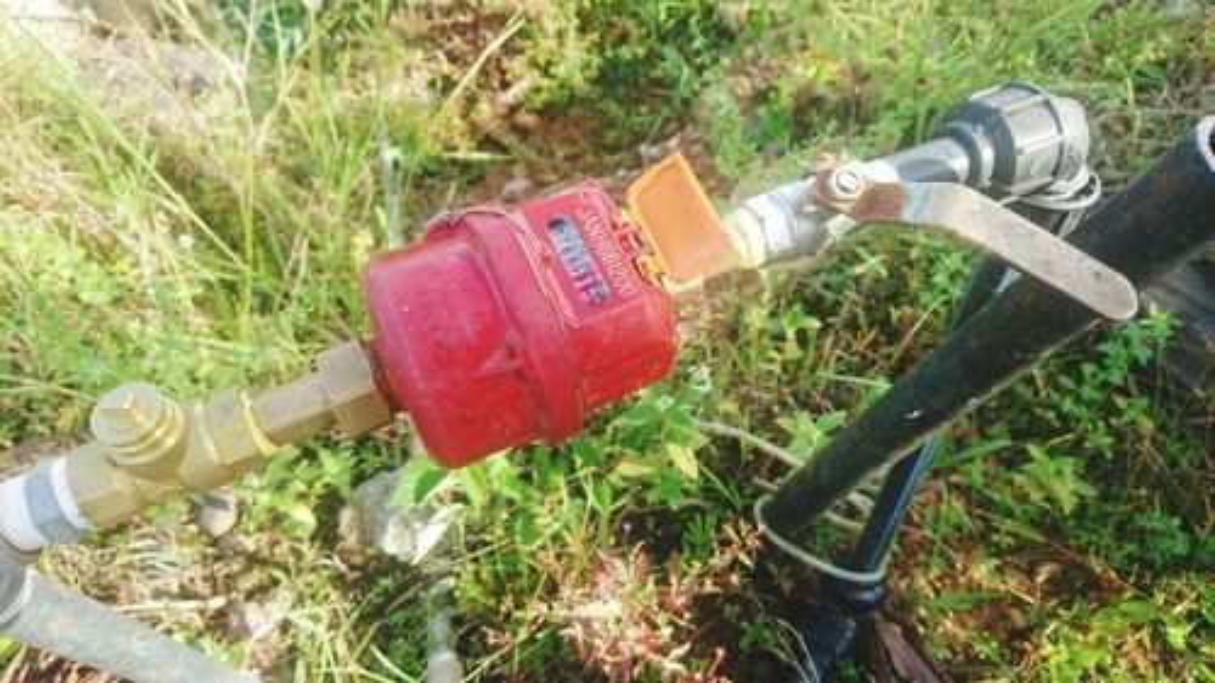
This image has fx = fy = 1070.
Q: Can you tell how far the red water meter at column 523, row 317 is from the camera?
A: 33.0 centimeters.
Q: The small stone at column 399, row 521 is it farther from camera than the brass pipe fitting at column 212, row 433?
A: Yes.
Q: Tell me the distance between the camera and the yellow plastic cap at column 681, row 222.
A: 35.4 centimeters.
